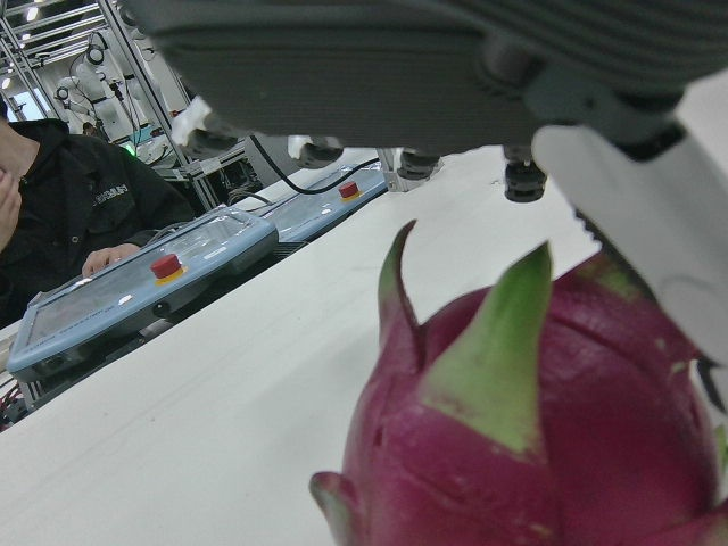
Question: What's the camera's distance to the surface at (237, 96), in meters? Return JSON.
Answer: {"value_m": 0.087}

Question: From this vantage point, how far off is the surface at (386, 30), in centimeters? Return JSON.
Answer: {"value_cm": 7.3}

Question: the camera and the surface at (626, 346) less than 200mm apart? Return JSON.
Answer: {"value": true}

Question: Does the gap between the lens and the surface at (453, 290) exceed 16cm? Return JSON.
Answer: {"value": true}

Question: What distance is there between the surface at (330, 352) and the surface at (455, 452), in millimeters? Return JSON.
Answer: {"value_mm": 249}

